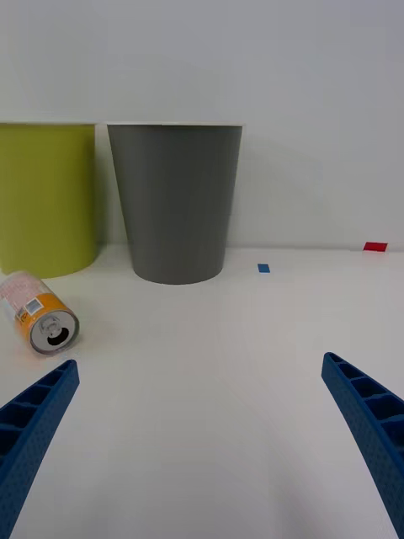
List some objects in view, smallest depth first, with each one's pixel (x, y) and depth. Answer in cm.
orange soda can: [43, 321], 33.1 cm
gray trash bin: [176, 183], 43.6 cm
green trash bin: [47, 221], 48.8 cm
blue tape piece: [263, 268], 57.7 cm
red tape piece: [369, 246], 66.8 cm

